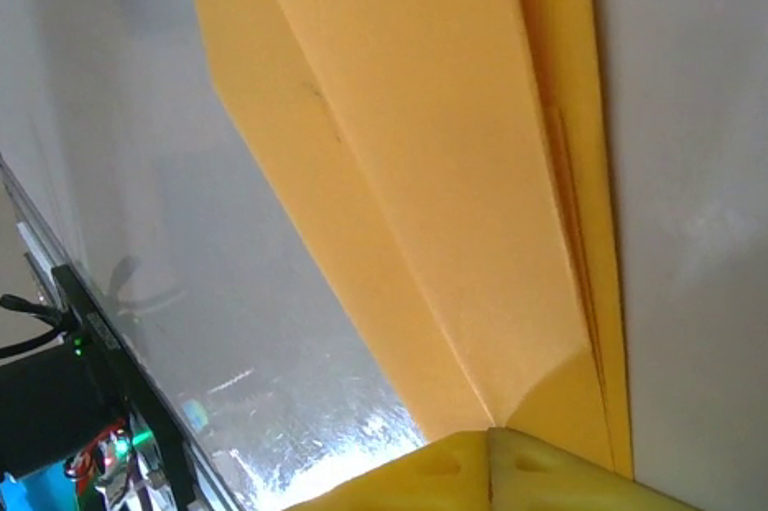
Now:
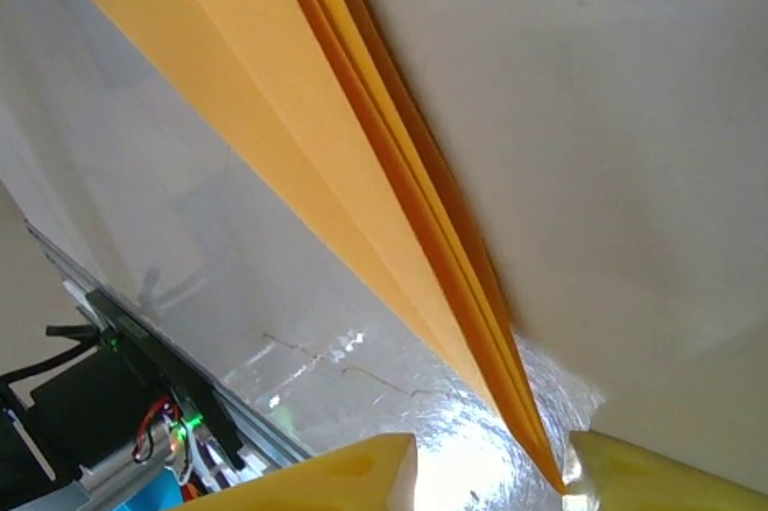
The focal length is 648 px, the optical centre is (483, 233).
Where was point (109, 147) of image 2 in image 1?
[198, 246]
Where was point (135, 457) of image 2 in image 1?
[67, 471]
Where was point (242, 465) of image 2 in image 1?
out of view
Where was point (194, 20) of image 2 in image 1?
[478, 362]
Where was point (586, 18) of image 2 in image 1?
out of view
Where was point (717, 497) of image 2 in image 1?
on the gripper
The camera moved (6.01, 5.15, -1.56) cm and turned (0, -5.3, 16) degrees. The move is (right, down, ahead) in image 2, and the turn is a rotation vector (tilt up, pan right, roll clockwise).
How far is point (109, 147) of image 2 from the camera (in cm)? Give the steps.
In image 1: (198, 246)
Lens distortion: small
With the camera's turn undone = (198, 246) rotated by (0, 5.3, -16) degrees = (280, 313)
Disparity in x = 280 - 109 = 171 px
Pixels from centre = 280 - 483 = -203 px
Depth = (focal length * move right - pixels from centre * move ahead) / disparity = (648 * 6.01 - (-203) * (-1.56)) / 171 = (3894.48 - 316.68) / 171 = 3577.8 / 171 = 20.9 cm
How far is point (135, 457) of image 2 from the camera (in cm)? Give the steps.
In image 1: (67, 471)
Lens distortion: small
With the camera's turn undone = (67, 471) rotated by (0, 5.3, -16) degrees = (222, 552)
Disparity in y = 552 - 457 = 95 px
Pixels from centre = 552 - 233 = 319 px
Depth = (focal length * move down - pixels from centre * move ahead) / disparity = (648 * 5.15 - 319 * (-1.56)) / 95 = (3337.2 - (-497.64)) / 95 = 3834.84 / 95 = 40.4 cm
